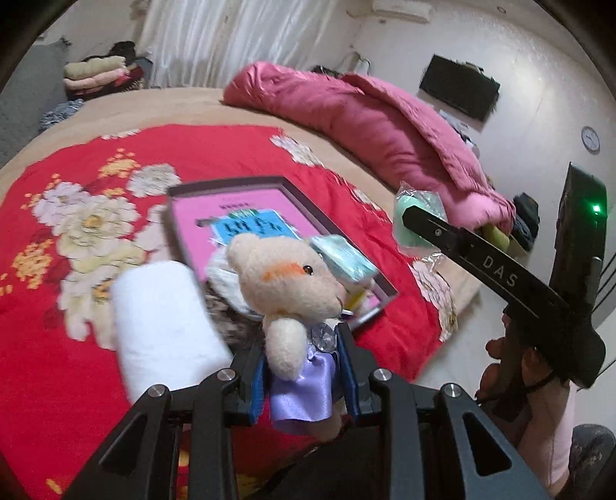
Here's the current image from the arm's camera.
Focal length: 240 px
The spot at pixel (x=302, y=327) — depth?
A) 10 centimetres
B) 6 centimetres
A
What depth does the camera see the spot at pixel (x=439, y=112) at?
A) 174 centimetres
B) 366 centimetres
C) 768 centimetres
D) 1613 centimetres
A
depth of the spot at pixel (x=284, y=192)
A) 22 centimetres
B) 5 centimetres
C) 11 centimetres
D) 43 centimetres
D
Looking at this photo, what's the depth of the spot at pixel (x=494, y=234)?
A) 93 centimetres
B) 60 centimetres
B
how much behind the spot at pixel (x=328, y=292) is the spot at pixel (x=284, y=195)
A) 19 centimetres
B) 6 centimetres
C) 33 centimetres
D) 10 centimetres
C
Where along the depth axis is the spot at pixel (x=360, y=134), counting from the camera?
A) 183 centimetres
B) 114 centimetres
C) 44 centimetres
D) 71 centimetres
D
